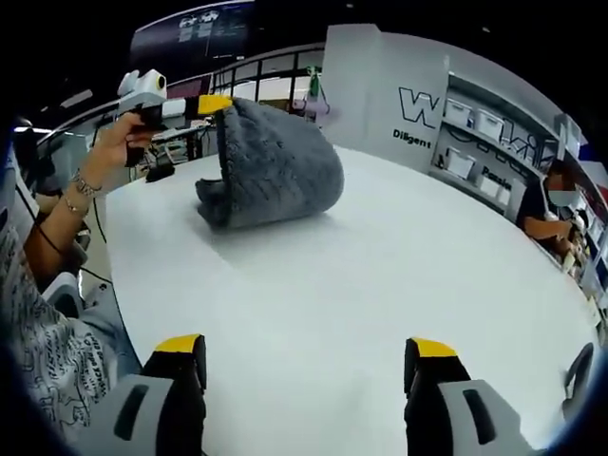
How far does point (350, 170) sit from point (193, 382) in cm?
67.6

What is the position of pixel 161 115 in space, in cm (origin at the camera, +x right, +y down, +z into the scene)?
(-18.5, -16.3, 16.6)

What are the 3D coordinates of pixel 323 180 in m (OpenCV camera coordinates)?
(0.027, -0.096, 0.294)

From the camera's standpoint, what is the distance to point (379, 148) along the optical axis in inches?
91.27

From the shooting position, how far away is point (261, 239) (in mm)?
274

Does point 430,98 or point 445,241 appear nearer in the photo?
point 445,241

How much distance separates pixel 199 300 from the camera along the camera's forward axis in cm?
18.1

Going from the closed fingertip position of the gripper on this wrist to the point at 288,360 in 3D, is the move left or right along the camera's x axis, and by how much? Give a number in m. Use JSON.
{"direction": "left", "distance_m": 0.026}

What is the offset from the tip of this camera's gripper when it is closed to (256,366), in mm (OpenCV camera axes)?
(-52, 45, 10)

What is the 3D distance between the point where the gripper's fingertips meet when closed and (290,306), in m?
0.070

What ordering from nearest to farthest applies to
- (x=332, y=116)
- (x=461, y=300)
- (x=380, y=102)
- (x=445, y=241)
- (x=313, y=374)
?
1. (x=313, y=374)
2. (x=461, y=300)
3. (x=445, y=241)
4. (x=380, y=102)
5. (x=332, y=116)

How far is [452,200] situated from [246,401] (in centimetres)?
79.1

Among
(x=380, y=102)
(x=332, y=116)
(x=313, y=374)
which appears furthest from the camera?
(x=332, y=116)

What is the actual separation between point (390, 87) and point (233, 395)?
115.94 inches

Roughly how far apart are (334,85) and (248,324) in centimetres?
309.7

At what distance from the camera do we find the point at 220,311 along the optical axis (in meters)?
0.176

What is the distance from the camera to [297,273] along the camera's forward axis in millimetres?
231

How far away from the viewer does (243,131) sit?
21.7cm

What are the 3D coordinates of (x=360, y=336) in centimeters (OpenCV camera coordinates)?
(5.1, 8.8, 16.9)

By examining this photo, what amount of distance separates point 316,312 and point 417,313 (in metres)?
0.117

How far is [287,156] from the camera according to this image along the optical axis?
0.250m

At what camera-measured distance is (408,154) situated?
2137 mm

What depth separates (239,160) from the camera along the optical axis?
8.54 inches

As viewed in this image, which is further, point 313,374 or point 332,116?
point 332,116

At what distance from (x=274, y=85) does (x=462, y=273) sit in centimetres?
444.0

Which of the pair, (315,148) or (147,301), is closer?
(147,301)

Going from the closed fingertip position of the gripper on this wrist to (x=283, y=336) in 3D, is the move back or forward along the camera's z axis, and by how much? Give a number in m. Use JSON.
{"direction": "forward", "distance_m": 0.036}
